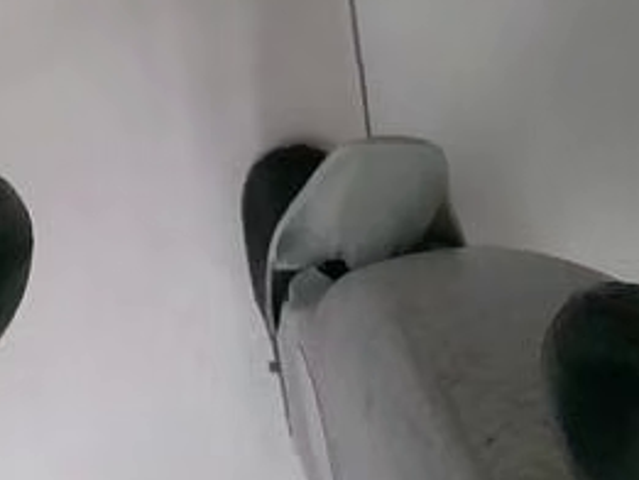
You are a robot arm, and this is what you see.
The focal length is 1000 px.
(1) Determine whether the surface at 140,25 is positioned at a distance of less than 50 in from the camera. True or false?
Solution: True.
(2) Determine whether the surface at 388,187 is positioned at a distance of less than 17 in from the camera. True or false?
Solution: True.
(3) Determine whether the surface at 417,91 is positioned at a distance of less than 40 in from the camera. True or false?
Solution: True.
(4) Determine whether the surface at 579,23 is positioned at a distance of less than 10 in from the camera. True or false?
Solution: False.
(5) Determine whether the surface at 623,23 is positioned at a distance of less than 30 in from the camera. True or false?
Solution: True.
(6) Determine whether the surface at 243,388 is positioned at a distance of less than 56 in from the camera. True or false?
Solution: True.
